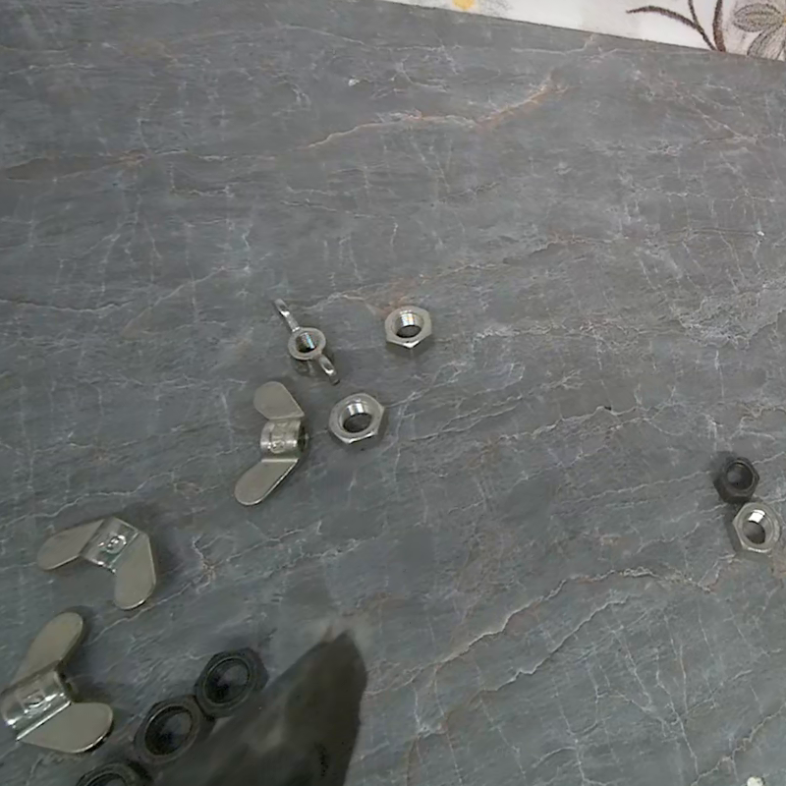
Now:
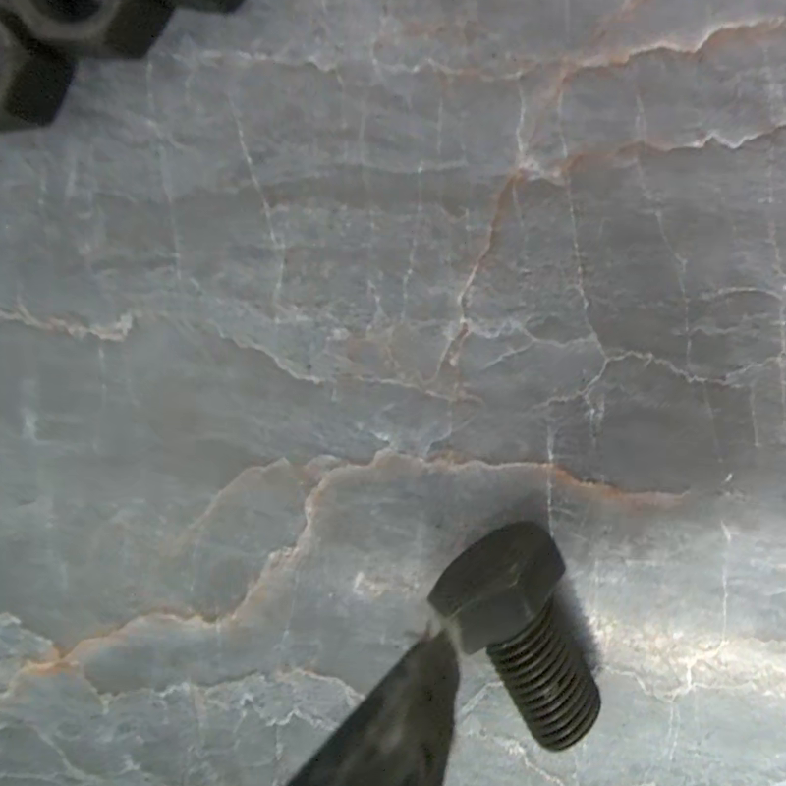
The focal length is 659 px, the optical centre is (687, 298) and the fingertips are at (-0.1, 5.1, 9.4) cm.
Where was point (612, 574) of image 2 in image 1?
out of view
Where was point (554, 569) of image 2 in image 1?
out of view
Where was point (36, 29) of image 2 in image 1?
[150, 764]
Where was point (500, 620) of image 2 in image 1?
out of view
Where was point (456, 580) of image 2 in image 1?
out of view
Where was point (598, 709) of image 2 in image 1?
out of view
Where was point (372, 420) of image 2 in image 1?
out of view
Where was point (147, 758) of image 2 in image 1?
out of view
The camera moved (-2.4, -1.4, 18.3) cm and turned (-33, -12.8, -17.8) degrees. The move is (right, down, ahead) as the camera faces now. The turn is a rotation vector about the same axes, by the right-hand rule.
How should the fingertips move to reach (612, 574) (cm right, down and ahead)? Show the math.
Same point in image 1: out of view, so can't triangulate
Estimated depth ≈ 14.9 cm
Right of the camera ≈ -1.7 cm
Down from the camera ≈ 5.8 cm
Offset = (right, down, depth) - fingertips = (-1.7, 5.8, 14.9) - (-0.1, 5.1, 9.4) = (-1.6, 0.7, 5.5) cm
Between the fingers? no
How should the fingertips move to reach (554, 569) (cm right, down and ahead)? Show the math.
Same point in image 1: out of view, so can't triangulate
Estimated depth ≈ 13.3 cm
Right of the camera ≈ -2.7 cm
Down from the camera ≈ 5.1 cm
Offset = (right, down, depth) - fingertips = (-2.7, 5.1, 13.3) - (-0.1, 5.1, 9.4) = (-2.6, 0.0, 3.9) cm
Between the fingers? no
